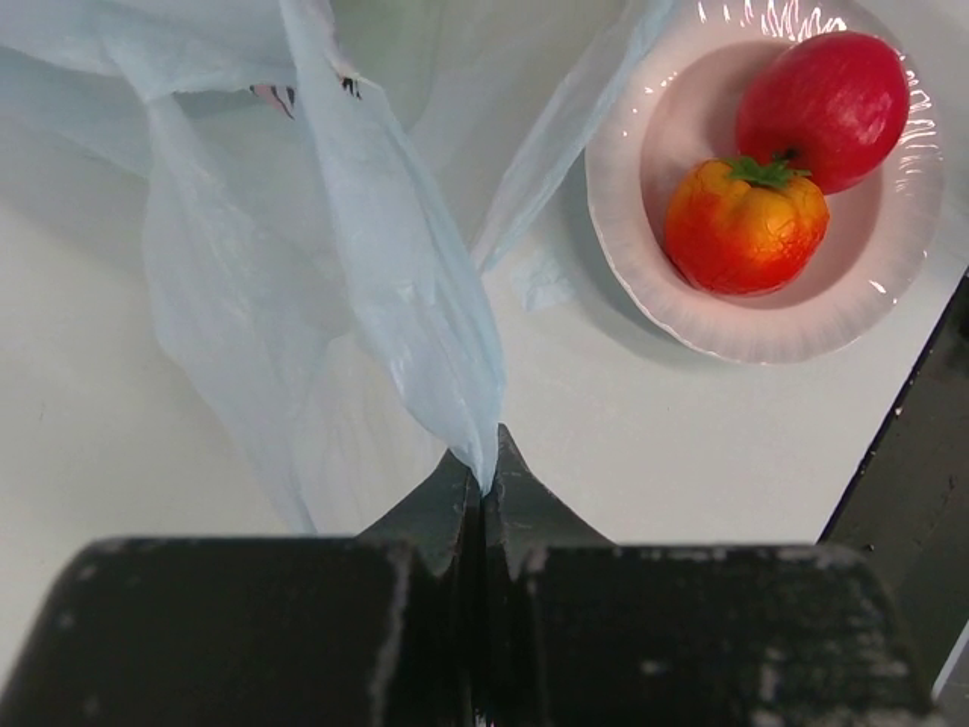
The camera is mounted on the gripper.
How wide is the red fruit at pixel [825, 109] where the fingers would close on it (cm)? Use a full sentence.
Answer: A gripper closing on the red fruit at pixel [825, 109] needs an opening of about 7 cm.
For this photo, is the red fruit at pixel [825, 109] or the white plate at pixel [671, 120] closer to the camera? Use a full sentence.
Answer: Comparing how far the red fruit at pixel [825, 109] and the white plate at pixel [671, 120] are from the camera, the nearer is the red fruit.
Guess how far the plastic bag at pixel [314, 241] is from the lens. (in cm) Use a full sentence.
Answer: Seen from the camera, the plastic bag at pixel [314, 241] lies at a depth of 31 cm.
